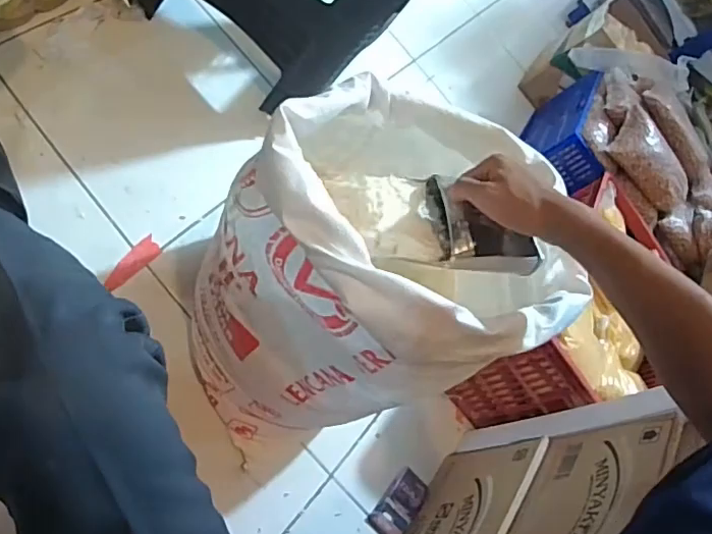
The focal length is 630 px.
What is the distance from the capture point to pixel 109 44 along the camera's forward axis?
0.870m

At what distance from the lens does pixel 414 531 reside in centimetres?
87.3

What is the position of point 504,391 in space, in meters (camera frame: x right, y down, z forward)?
(0.244, 0.201, 0.983)

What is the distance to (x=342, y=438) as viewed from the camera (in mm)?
898

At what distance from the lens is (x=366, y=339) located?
0.502m

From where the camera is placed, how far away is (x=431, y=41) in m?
1.380

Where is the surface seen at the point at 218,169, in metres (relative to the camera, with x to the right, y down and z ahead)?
(-0.206, -0.148, 0.922)

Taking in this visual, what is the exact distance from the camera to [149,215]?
2.730 feet

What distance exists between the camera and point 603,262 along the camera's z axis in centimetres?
46.9

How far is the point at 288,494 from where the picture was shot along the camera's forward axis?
2.683ft

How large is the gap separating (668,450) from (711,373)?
1.110ft

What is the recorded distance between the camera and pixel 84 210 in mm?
765

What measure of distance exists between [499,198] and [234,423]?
46.8cm

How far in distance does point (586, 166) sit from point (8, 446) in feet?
3.703

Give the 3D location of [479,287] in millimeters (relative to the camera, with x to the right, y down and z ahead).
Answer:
(154, 26, 766)
